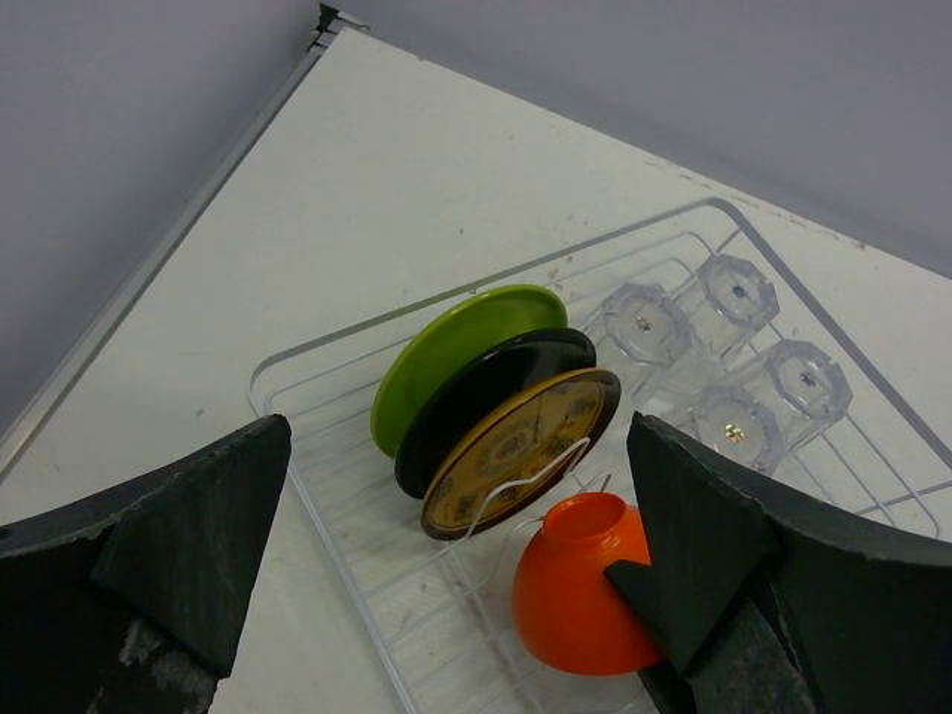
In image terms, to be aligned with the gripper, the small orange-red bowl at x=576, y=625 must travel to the left.
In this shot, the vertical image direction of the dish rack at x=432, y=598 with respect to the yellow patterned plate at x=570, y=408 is down.
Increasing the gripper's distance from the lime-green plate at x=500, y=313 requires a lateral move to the left.
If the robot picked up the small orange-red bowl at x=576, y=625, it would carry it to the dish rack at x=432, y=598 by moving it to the left in the frame.
